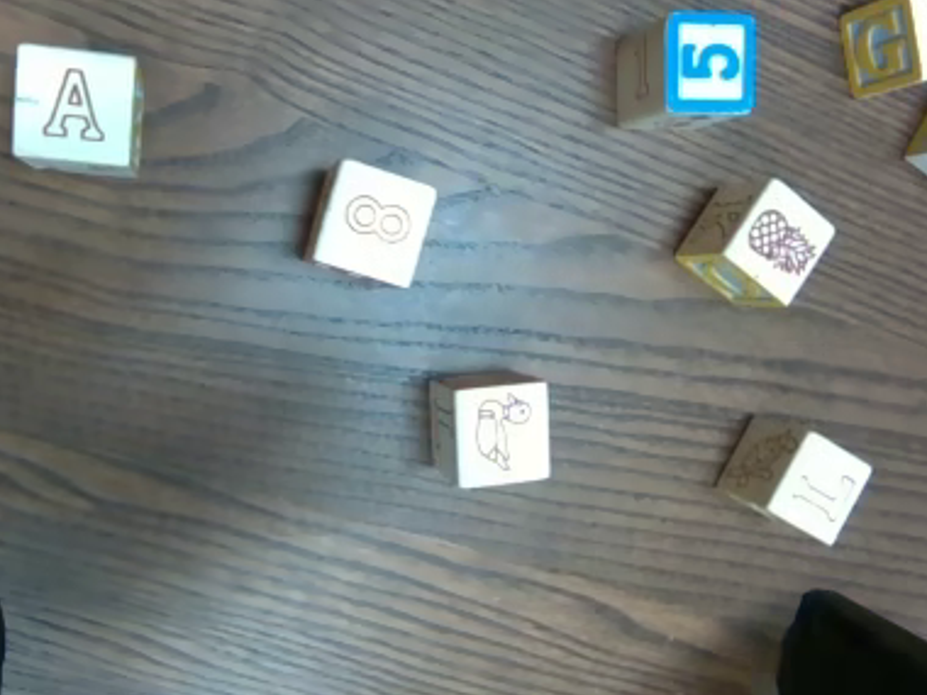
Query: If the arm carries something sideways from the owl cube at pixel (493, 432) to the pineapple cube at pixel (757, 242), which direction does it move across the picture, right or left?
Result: Right.
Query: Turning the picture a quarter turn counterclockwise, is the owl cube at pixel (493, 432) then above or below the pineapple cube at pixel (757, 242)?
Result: Below.
